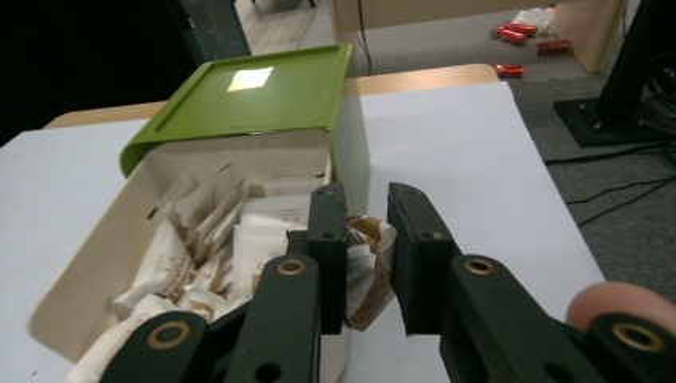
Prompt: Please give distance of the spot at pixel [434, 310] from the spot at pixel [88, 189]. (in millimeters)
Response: 489 millimeters

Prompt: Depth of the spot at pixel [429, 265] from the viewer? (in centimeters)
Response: 7.7 centimeters

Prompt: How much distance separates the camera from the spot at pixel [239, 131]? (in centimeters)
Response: 21.4 centimeters

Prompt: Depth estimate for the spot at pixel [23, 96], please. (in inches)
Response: 38.4 inches

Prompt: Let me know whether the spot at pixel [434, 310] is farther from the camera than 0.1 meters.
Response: No

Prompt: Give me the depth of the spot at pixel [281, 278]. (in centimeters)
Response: 6.8 centimeters

